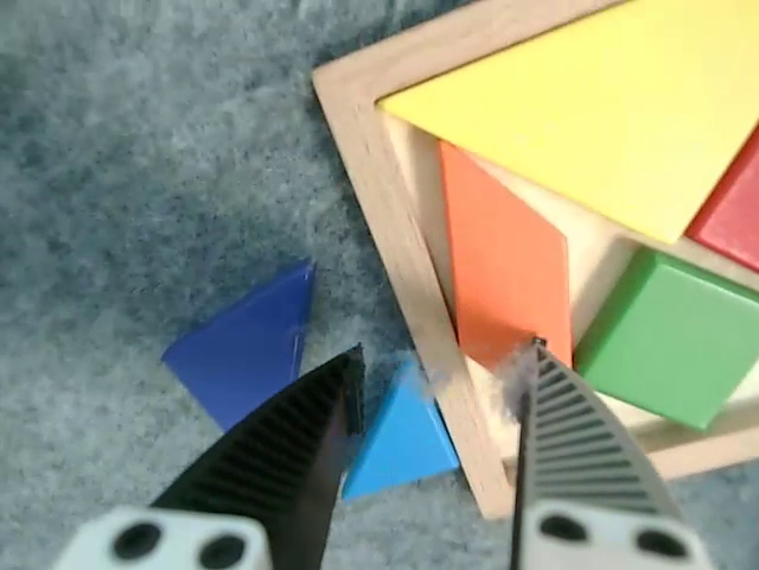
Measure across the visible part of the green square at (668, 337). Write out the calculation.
Actual size: about 3.5 cm
Opposite edges: (602, 310), (749, 370)
Apparent size = sqrt((749 - 602)^2 + (370 - 310)^2) = 159 px
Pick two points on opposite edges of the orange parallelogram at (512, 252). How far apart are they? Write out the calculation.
Actual size: about 2.5 cm
Opposite edges: (451, 258), (566, 247)
Apparent size = sqrt((566 - 451)^2 + (258 - 247)^2) = 116 px
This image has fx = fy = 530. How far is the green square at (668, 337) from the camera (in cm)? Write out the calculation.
Depth = focal length * actual size / apparent size = 530 * 3.5 / 159 = 11.7 cm
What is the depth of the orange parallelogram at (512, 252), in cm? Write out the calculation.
Depth = focal length * actual size / apparent size = 530 * 2.5 / 116 = 11.4 cm
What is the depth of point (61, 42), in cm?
11.5
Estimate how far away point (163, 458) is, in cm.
15.6
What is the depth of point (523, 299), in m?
0.12
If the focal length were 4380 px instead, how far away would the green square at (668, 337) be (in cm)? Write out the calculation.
Depth = focal length * actual size / apparent size = 4380 * 3.5 / 159 = 96.4 cm
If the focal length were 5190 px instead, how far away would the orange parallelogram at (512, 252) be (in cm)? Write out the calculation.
Depth = focal length * actual size / apparent size = 5190 * 2.5 / 116 = 111.9 cm
